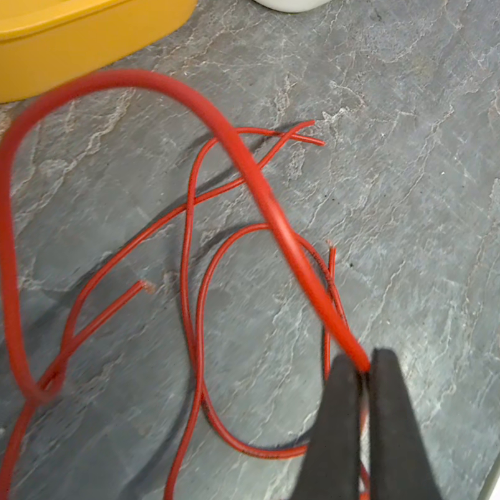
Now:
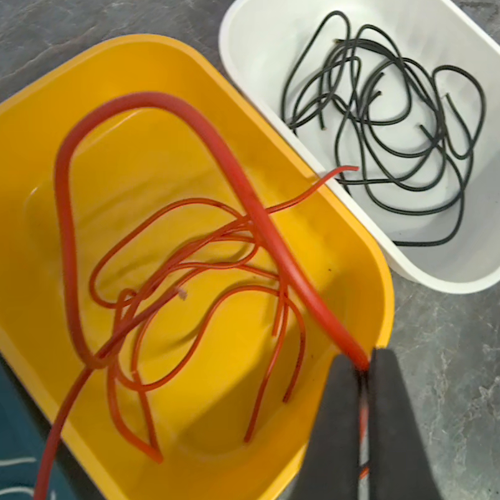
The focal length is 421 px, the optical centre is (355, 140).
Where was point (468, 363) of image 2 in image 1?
[313, 91]
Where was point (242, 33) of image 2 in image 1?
out of view
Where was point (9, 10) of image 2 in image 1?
out of view
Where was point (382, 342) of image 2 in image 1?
out of view
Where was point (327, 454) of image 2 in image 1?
on the gripper
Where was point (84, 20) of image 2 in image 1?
out of view
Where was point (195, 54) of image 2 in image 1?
out of view
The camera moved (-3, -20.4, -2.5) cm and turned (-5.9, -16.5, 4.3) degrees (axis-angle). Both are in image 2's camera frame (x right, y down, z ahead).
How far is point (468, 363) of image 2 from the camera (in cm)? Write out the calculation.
Match in image 1: (313, 91)
Lens distortion: small, but non-square pixels can throw off triangulation
Estimated depth: about 29.2 cm
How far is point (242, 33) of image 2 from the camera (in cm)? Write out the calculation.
Match in image 1: out of view, so can't triangulate
Estimated depth: about 30.0 cm
